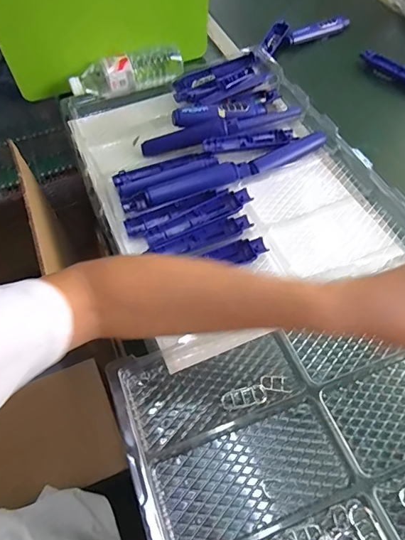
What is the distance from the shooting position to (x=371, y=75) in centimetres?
86.6

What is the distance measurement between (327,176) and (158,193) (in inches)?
11.01

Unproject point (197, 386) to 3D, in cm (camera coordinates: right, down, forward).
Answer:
(-0.5, 14.0, 47.4)

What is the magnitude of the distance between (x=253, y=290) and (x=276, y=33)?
81.9cm

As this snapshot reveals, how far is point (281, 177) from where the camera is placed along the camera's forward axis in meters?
0.66

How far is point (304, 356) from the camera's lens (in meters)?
0.49

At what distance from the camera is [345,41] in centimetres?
113.1

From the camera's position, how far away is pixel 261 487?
0.41m

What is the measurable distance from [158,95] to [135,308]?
594 mm

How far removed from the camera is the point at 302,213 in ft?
2.02

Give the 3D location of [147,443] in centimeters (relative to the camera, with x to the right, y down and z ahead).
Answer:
(-6.1, 19.4, 43.6)

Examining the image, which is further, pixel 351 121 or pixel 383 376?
pixel 351 121

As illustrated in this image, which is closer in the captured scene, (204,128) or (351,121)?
(204,128)

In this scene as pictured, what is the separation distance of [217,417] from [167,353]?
9.7 centimetres

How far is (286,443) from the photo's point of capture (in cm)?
43.3

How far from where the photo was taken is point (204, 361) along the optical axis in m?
0.49

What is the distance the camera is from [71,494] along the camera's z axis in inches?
20.84

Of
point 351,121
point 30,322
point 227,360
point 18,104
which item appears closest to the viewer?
point 30,322

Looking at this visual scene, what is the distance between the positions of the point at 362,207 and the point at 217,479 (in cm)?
44.8

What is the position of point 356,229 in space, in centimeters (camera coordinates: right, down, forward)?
(23.0, -6.0, 59.7)

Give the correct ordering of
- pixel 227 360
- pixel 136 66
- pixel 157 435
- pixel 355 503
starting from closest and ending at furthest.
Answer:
pixel 355 503, pixel 157 435, pixel 227 360, pixel 136 66

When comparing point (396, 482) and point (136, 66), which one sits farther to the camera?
point (136, 66)

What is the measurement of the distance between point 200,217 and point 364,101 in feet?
1.85
